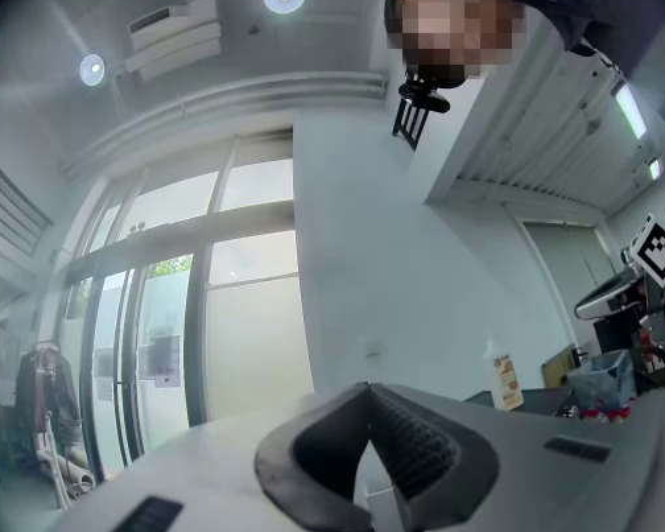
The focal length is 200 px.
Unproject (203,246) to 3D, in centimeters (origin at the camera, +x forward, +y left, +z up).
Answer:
(187.3, 128.3, 21.0)

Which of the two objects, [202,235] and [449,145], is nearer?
[449,145]

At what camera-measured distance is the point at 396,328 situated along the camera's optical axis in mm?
1201

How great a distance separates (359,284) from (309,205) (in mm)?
830

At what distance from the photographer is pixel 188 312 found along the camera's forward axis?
1.55 metres

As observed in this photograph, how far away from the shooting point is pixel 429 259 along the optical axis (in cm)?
144.8

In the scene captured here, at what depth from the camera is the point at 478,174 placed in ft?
5.81

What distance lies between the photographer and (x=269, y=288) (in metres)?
1.69

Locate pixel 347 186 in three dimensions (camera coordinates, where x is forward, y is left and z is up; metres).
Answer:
(1.823, -0.129, 0.746)

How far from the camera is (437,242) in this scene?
5.012 feet

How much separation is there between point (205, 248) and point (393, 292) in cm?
179.6

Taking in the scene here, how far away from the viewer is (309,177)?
1.89 meters

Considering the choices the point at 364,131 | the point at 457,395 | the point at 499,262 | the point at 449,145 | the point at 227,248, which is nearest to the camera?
the point at 457,395

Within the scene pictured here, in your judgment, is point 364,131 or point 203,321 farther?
point 364,131

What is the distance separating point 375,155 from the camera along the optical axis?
6.911ft

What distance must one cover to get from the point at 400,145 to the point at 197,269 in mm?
2664

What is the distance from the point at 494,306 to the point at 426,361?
0.76 metres
